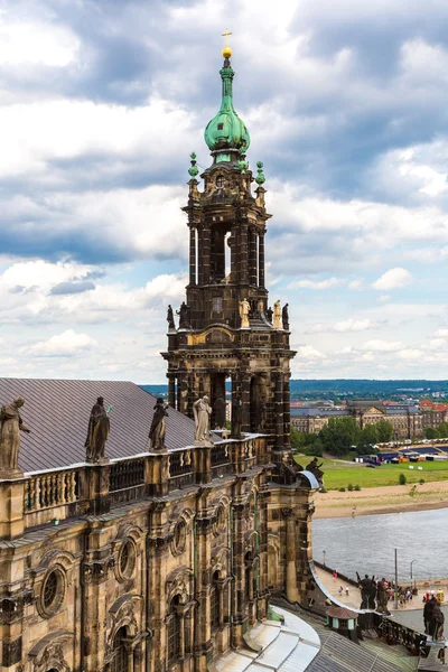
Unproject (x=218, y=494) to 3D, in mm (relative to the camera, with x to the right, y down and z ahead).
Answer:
(-223, 7012, 31062)

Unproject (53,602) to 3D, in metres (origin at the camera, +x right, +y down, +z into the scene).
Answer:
(-4.71, 7.33, 19.36)

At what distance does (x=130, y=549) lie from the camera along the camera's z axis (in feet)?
77.4

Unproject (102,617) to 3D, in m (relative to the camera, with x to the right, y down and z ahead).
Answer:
(-3.63, 8.41, 20.97)

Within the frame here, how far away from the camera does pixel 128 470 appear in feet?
77.1

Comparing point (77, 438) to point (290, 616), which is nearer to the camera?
point (77, 438)

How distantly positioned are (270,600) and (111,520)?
2196 cm

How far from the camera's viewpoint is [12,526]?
1711 centimetres

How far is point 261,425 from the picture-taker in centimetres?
4116

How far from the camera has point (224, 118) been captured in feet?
139

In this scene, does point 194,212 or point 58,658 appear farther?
point 194,212

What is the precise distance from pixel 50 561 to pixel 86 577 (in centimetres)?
196

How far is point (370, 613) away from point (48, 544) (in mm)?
28039

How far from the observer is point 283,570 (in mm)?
40531

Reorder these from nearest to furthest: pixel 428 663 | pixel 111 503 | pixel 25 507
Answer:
pixel 25 507, pixel 111 503, pixel 428 663

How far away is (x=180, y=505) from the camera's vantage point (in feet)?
88.5

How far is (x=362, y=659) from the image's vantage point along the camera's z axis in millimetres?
34969

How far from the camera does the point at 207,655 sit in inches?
1123

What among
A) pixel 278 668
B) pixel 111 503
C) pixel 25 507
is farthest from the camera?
pixel 278 668

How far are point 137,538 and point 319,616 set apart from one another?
19.9 meters

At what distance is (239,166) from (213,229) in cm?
414

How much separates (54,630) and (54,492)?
148 inches

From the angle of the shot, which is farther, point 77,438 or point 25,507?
point 77,438
